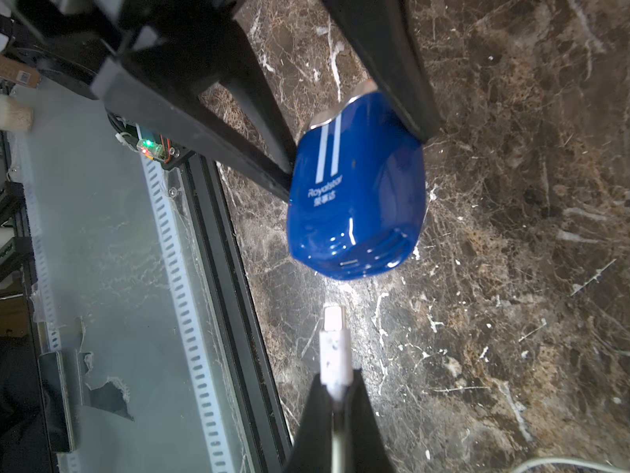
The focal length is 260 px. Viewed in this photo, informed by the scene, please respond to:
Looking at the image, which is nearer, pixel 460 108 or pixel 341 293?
pixel 460 108

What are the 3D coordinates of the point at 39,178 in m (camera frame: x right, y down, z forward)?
(-0.543, -0.107, 0.574)

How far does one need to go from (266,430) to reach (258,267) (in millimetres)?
172

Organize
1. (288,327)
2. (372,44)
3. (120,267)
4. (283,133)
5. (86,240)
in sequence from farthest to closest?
(86,240) → (120,267) → (288,327) → (283,133) → (372,44)

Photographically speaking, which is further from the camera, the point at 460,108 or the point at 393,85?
the point at 460,108

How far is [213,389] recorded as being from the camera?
34.2cm

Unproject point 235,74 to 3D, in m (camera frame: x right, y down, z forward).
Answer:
(-0.035, -0.068, 0.122)

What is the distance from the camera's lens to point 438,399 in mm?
218

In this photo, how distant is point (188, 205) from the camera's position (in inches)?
14.42

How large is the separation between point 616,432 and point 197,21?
0.327 metres

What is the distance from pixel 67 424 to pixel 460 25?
2.618 feet

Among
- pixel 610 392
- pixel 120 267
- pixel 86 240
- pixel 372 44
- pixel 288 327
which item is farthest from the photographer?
pixel 86 240

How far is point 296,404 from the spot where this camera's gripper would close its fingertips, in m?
0.228

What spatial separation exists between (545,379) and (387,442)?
14.2cm

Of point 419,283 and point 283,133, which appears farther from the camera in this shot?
point 419,283

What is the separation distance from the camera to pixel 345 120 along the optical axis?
0.316 feet

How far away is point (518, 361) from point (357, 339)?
5.18 inches

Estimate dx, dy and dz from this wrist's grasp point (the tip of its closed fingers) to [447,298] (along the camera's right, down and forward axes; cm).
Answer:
(10.3, -0.2, 12.0)

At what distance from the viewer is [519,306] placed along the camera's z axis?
0.190 meters

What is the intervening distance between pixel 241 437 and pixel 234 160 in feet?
1.091

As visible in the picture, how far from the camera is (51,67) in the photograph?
26.9cm

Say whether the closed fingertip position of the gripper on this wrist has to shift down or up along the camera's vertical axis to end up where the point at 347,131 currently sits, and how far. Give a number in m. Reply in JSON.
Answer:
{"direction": "up", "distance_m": 0.085}

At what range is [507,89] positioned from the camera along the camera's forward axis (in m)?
0.194

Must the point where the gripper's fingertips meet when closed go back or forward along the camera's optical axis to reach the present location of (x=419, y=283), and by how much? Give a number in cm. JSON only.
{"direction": "forward", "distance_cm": 13.1}

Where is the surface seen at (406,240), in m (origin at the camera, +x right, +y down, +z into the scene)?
(0.029, 0.001, 0.080)

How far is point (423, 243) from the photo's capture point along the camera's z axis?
0.736 ft

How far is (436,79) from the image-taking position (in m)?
0.219
